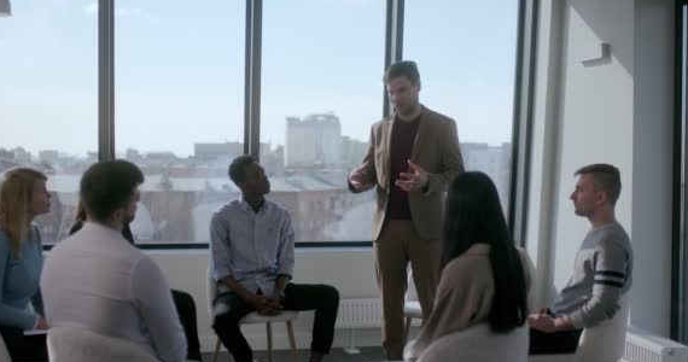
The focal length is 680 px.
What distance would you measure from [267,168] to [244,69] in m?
0.67

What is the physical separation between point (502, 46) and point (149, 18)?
2465 mm

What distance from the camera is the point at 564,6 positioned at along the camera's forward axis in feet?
15.0

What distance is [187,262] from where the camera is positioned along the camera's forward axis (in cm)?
433

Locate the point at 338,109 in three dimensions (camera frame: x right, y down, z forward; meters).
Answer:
(-0.04, -0.49, 4.65)

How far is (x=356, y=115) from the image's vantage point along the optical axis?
15.4 feet

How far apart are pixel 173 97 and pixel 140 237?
94 cm

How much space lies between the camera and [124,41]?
14.1 feet

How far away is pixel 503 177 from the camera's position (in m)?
4.98

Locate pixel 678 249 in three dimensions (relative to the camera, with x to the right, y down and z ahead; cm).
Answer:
(190, 39, 384)

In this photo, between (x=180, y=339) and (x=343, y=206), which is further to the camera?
(x=343, y=206)

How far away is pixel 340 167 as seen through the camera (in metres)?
4.71

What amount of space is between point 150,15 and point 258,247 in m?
1.69

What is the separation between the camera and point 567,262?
4.42 metres

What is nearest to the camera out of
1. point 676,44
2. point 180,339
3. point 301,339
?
point 180,339

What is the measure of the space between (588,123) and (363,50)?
1545mm

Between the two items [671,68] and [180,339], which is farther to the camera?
[671,68]

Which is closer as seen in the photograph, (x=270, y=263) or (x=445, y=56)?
(x=270, y=263)

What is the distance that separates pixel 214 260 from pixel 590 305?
2017 millimetres

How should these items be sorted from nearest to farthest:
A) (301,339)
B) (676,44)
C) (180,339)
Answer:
(180,339) < (676,44) < (301,339)

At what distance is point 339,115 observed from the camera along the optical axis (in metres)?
4.66

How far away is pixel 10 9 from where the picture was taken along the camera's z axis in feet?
12.3

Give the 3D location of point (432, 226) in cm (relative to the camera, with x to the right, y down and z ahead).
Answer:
(45, 23, 340)
